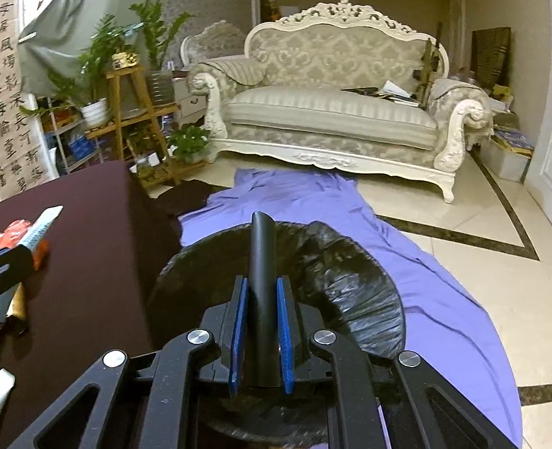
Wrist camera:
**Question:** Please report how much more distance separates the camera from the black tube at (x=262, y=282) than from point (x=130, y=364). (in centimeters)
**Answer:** The black tube at (x=262, y=282) is 5.7 centimeters farther back.

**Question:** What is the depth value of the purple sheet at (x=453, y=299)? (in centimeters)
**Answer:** Approximately 85.3 centimeters.

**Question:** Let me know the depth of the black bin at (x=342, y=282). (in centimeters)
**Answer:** Roughly 32.4 centimeters from the viewpoint.

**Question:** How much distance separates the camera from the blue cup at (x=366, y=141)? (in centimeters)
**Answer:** I can't answer that: there isn't a blue cup in the photo.

